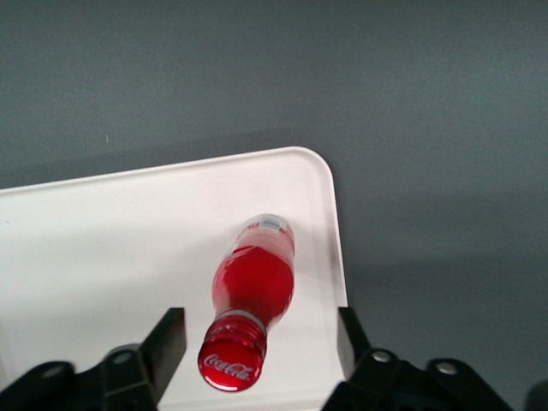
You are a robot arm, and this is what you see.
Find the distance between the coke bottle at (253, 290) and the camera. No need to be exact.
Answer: ~17 cm
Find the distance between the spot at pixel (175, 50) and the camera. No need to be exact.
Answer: ~28 cm
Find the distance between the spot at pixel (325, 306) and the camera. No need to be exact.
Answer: ~32 cm
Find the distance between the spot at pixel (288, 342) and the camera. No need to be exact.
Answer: ~33 cm
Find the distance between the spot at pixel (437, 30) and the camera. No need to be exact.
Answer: ~28 cm
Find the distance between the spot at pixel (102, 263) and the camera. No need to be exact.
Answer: ~32 cm
